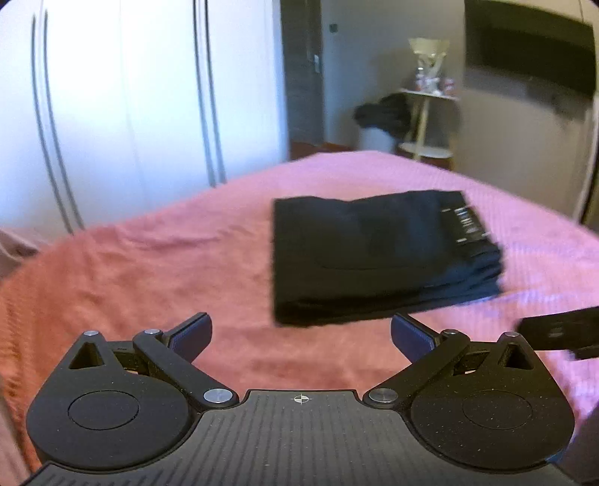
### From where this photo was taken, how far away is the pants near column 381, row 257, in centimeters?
Somewhere near 38.1 centimeters.

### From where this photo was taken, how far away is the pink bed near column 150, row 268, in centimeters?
Somewhere near 46.4 centimeters.

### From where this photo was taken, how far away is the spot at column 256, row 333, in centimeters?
Somewhere near 34.9 centimeters.

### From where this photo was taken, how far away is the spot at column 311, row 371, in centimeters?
Somewhere near 29.5 centimeters.

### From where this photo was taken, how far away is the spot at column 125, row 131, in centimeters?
Somewhere near 105.3 centimeters.

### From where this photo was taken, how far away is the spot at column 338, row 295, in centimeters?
Somewhere near 33.7 centimeters.

